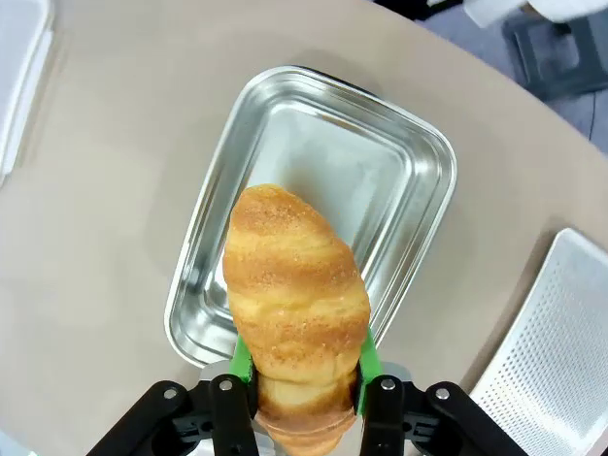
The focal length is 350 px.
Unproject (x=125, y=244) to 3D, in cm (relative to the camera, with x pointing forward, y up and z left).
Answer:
(24.5, -1.2, 13.6)

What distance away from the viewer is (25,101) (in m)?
0.210

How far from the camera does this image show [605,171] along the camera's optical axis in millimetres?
233

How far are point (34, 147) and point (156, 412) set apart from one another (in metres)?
0.260

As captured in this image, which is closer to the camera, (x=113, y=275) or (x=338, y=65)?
(x=338, y=65)

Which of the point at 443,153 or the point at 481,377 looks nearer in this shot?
the point at 443,153

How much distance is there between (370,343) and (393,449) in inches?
2.06

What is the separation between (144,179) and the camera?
23.5 cm

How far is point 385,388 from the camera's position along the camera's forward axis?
3.79 inches

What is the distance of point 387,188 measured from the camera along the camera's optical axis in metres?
0.233

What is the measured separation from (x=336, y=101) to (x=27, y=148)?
0.252 m

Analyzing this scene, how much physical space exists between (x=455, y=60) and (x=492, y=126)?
0.056 m

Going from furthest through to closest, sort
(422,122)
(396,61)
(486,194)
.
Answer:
(486,194) → (396,61) → (422,122)

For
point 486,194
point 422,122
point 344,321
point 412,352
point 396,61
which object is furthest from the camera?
point 412,352

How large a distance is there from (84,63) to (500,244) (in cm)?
35.4

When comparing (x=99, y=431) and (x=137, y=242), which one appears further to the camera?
(x=99, y=431)

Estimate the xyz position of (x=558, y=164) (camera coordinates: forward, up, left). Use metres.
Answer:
(0.233, 0.054, -0.209)

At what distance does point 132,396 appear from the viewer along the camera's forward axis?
10.94 inches

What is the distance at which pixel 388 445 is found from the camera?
7.3cm

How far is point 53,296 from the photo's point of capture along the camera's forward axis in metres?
0.255

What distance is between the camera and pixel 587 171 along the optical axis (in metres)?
0.234

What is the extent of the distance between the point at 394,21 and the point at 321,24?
5.1 cm

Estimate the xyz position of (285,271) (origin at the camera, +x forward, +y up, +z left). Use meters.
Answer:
(0.110, -0.014, 0.006)
